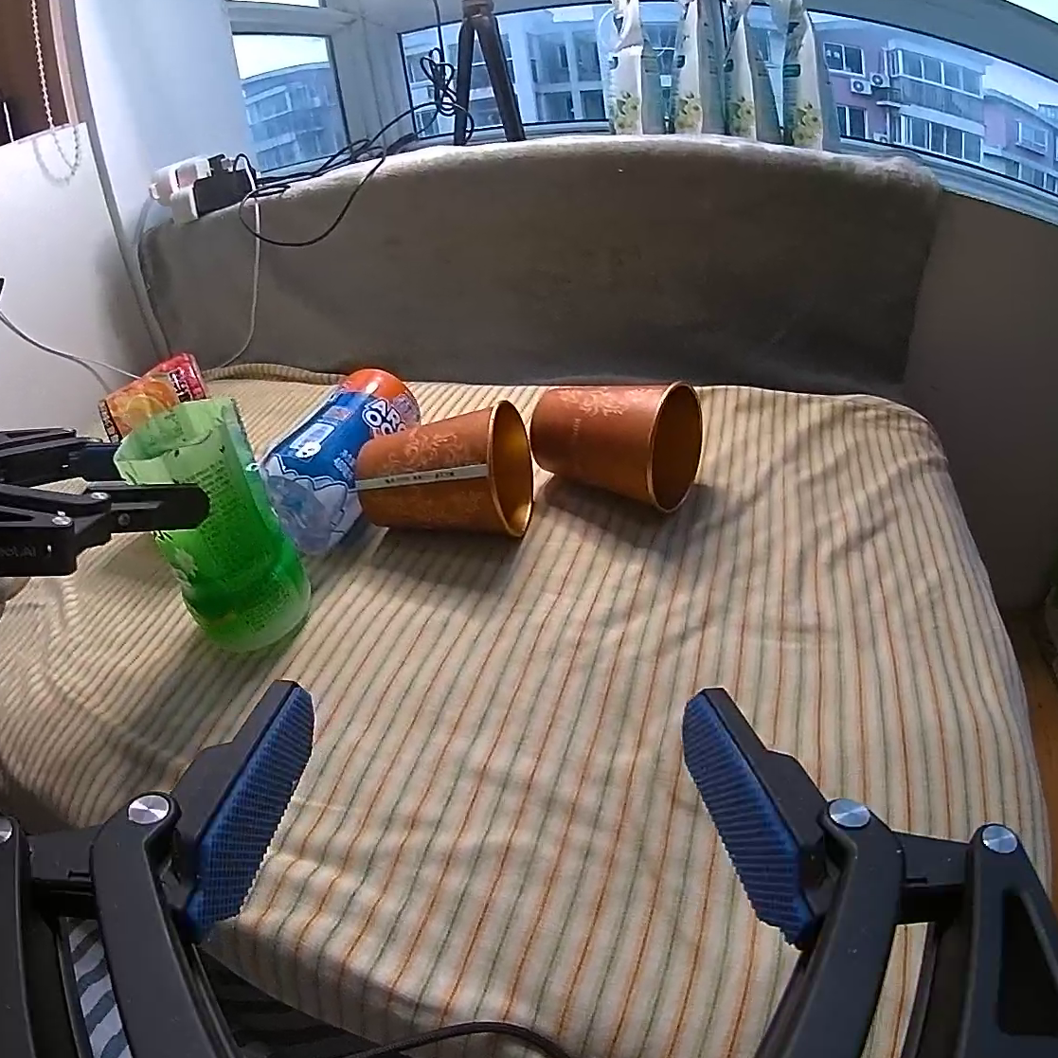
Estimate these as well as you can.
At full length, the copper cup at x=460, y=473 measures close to 10 cm.
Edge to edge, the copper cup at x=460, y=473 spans 6 cm.
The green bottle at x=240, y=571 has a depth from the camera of 25 cm.
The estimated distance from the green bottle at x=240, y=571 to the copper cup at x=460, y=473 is 12 cm.
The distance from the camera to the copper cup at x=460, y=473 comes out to 29 cm.
